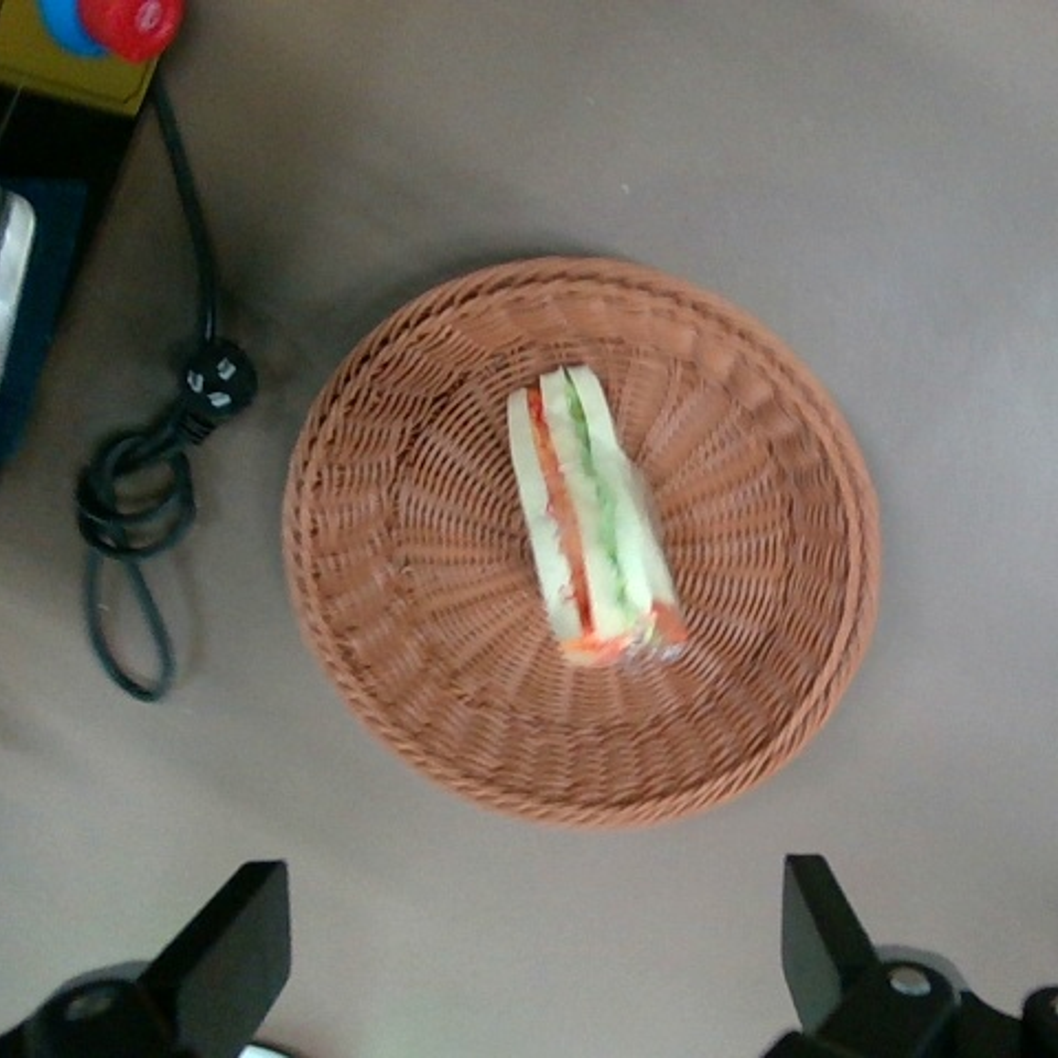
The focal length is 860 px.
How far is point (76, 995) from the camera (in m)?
0.099
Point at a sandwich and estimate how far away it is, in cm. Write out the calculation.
Pixel: (589, 525)
Edges: (531, 536), (645, 502)
Size in the image = sqrt((645 - 531)**2 + (536 - 502)**2) = 119 px
True size ~ 5.3 cm
Distance from the camera = focal length * true size / size in the image = 860 * 5.3 / 119 = 38.3 cm
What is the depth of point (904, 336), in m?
0.429
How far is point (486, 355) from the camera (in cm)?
42.7
